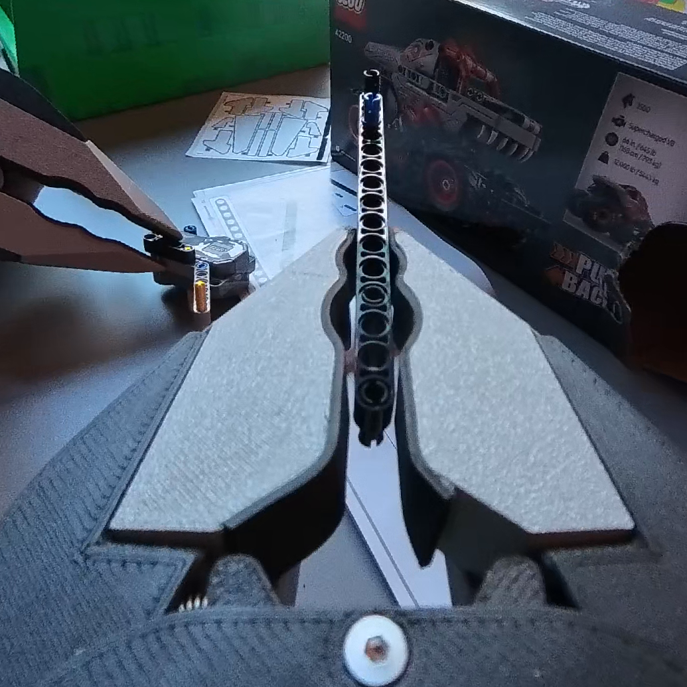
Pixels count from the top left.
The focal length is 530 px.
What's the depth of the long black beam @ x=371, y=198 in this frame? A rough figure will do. 13 cm.
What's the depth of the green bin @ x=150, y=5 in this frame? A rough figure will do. 40 cm.
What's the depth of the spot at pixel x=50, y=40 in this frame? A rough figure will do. 39 cm.
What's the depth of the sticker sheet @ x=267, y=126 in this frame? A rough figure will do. 44 cm.
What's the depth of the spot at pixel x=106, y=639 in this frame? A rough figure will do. 6 cm.
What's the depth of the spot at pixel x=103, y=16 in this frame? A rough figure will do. 39 cm.
